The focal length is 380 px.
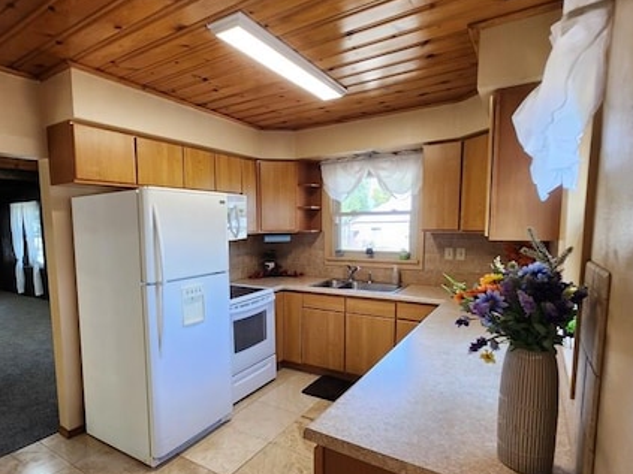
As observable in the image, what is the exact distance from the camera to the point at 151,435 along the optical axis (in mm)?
2138

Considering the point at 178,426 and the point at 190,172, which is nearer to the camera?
the point at 178,426

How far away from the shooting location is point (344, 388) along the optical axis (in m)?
3.41

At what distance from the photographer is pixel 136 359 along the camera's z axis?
218cm

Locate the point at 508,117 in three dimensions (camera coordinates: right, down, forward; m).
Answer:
(0.95, -0.60, 2.15)

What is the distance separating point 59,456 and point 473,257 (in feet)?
11.7

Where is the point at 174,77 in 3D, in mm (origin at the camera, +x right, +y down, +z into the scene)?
(-946, -1041, 2429)

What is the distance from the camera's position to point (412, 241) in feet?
12.7

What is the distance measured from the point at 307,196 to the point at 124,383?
104 inches

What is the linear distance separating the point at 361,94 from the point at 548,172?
79.9 inches

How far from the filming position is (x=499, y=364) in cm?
174

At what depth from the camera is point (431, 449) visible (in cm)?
107

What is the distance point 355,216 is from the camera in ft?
13.5

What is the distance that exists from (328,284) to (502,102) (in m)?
2.29

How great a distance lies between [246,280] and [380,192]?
1686 mm

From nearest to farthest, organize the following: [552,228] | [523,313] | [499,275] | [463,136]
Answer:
[523,313] → [499,275] → [552,228] → [463,136]

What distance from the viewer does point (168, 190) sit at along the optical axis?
225 cm

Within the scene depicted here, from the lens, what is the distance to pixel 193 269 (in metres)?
2.42

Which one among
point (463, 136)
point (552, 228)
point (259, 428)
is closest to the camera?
point (552, 228)

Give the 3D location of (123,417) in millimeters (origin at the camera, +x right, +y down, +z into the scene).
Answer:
(-1258, 1177, 2250)

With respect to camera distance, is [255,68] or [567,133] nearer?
[567,133]

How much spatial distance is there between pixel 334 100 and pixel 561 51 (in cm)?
225

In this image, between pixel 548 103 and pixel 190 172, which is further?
pixel 190 172
